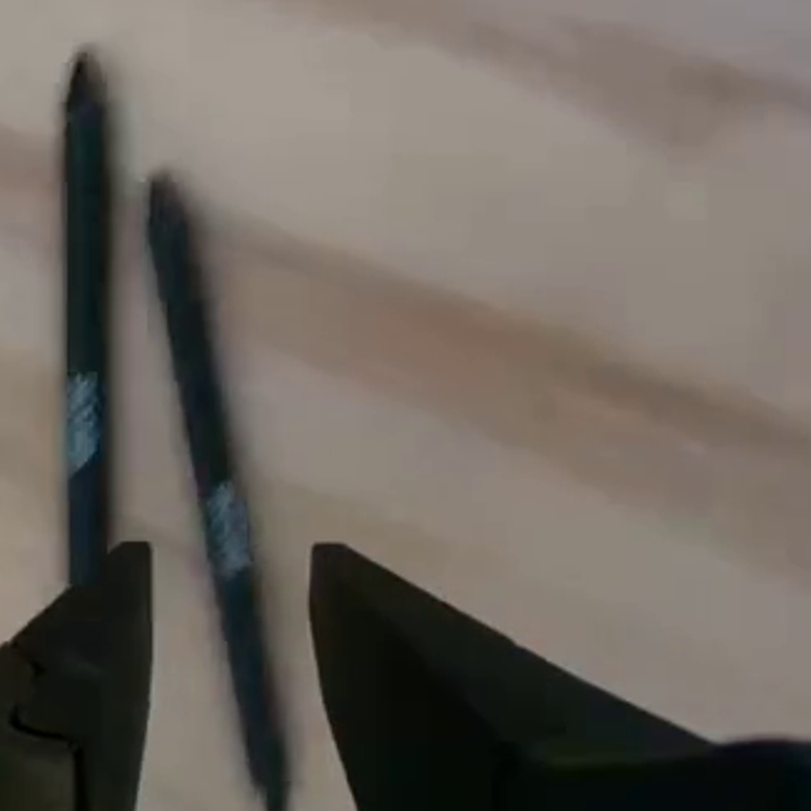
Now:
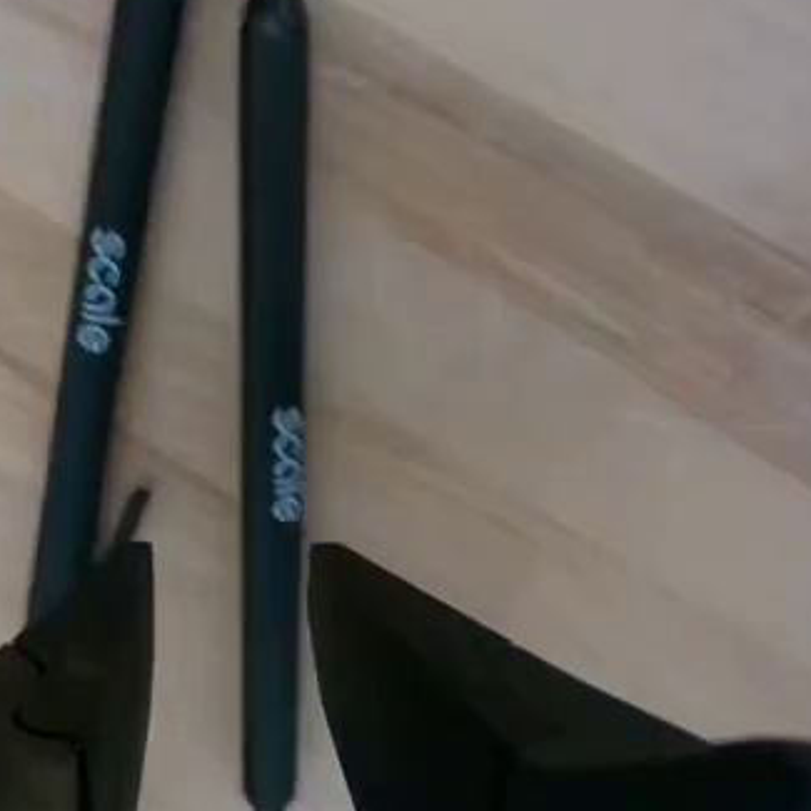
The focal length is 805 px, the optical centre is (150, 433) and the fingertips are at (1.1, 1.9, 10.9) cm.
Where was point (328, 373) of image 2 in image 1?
[255, 449]
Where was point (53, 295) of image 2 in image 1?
[58, 429]
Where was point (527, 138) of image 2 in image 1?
[356, 278]
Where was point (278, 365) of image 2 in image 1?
[209, 442]
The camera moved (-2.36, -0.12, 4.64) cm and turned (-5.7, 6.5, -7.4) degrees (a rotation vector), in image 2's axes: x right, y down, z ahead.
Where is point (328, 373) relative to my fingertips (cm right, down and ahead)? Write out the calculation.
Match in image 1: (255, 449)
Lens distortion: small
With the camera's turn undone = (255, 449) rotated by (5.7, -6.5, 7.4) degrees = (166, 377)
Parallax in x = 166 − 328 = -162 px
Pixels from centre = 166 − 150 = 16 px
Depth = (focal length × move right − pixels from centre × move ahead) / parallax = (805 × (-2.36) − 16 × 4.64) / (-162) = (-1899.8 − 74.24) / (-162) = -1974.04 / (-162) = 12.2 cm
Right of the camera = (x − centre x) × depth / focal length = (328 − 150) × 12.2 / 805 = 2.7 cm
Down from the camera = (y − centre y) × depth / focal length = (373 − 433) × 12.2 / 805 = -0.9 cm
From the fingertips = (right, down, depth) − fingertips = (2.7, -0.9, 12.2) − (1.1, 1.9, 10.9) = (1.6, -2.8, 1.3) cm
Between the fingers? no
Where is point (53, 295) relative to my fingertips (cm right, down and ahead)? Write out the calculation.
Match in image 1: (58, 429)
Lens distortion: small
With the camera's turn undone = (58, 429) rotated by (5.7, -6.5, 7.4) degrees = (-30, 330)
Parallax in x = -30 − 53 = -83 px
Pixels from centre = -30 − 150 = -180 px
Depth = (focal length × move right − pixels from centre × move ahead) / parallax = (805 × (-2.36) − (-180) × 4.64) / (-83) = (-1899.8 − (-835.2)) / (-83) = -1064.6 / (-83) = 12.8 cm
Right of the camera = (x − centre x) × depth / focal length = (53 − 150) × 12.8 / 805 = -1.5 cm
Down from the camera = (y − centre y) × depth / focal length = (295 − 433) × 12.8 / 805 = -2.2 cm
From the fingertips = (right, down, depth) − fingertips = (-1.5, -2.2, 12.8) − (1.1, 1.9, 10.9) = (-2.6, -4.1, 1.9) cm
Between the fingers? no
